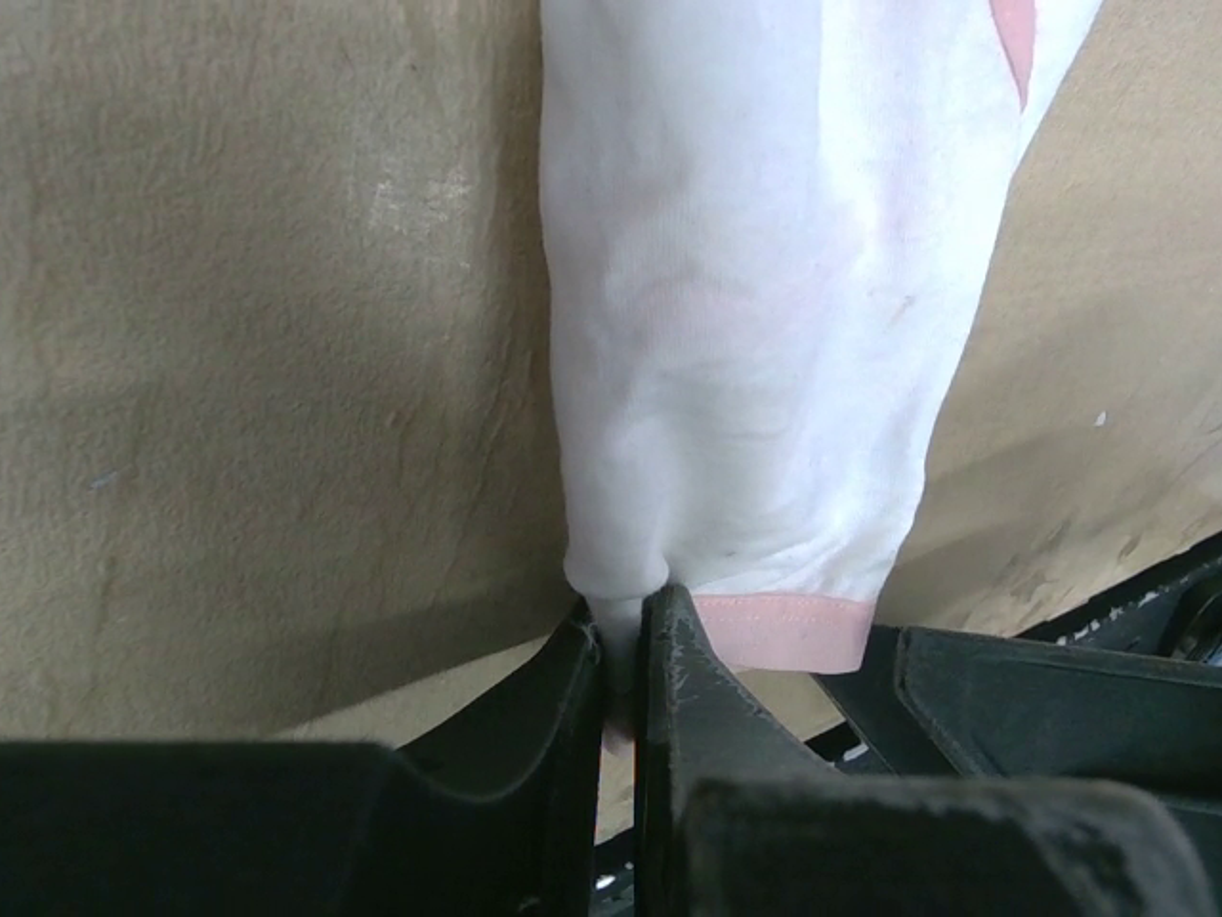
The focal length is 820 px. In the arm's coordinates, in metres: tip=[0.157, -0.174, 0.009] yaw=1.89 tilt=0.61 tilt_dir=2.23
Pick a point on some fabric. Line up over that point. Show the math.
Fabric: pixel (783, 142)
Going straight down, the gripper lands at: (624, 583)
Error right in the image ≈ 0.015 m
Error up in the image ≈ 0.080 m
Image right, in the arm's axes = (cos(yaw), sin(yaw)) = (cos(1.89), sin(1.89)) = (-0.314, 0.949)
Image up, in the arm's axes = (-sin(yaw), cos(yaw)) = (-0.949, -0.314)
Move = error right * image right + error up * image up = 0.015 * (-0.314, 0.949) + 0.080 * (-0.949, -0.314) = (-0.081, -0.011) m
Target = tip + move = (0.157, -0.174) + (-0.081, -0.011) = (0.076, -0.185) m
Distance to move = sqrt((-0.081)^2 + (-0.011)^2) = 0.082 m
Already lined up (within 0.02 m)? 0.082 >= 0.02, so no
